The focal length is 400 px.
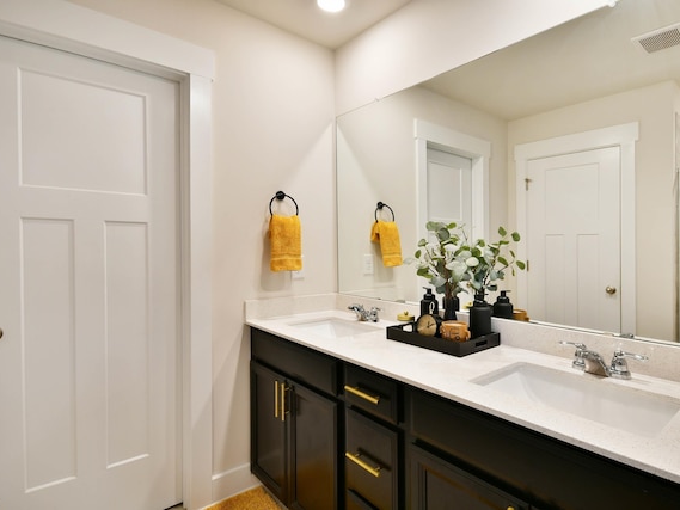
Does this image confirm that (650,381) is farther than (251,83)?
No

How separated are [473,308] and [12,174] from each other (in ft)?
6.07

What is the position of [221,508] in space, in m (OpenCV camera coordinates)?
(-0.56, 1.20, 1.90)

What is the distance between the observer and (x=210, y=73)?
1918 mm

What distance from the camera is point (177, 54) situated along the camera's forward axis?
183cm

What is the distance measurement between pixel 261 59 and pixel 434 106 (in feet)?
3.15

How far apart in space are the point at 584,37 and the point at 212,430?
2.25 m

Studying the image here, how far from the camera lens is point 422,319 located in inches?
62.1

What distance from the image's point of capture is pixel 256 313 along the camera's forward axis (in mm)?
2087

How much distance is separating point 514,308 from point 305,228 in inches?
47.2

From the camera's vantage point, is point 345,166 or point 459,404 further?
point 345,166

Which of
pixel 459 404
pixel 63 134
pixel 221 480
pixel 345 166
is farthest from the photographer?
pixel 345 166

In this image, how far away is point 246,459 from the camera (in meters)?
2.06

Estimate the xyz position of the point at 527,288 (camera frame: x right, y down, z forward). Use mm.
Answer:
(735, 131, 1521)

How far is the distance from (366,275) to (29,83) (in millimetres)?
1704

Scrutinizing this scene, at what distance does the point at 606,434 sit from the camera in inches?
31.0

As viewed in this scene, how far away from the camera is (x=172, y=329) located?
192cm

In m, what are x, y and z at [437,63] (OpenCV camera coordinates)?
(0.45, -0.88, 1.80)

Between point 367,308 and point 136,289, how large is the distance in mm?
1129

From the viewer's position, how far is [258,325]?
1945mm

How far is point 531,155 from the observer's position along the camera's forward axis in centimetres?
150

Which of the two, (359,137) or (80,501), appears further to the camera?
(359,137)

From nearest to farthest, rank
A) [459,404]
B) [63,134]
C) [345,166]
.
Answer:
[459,404], [63,134], [345,166]
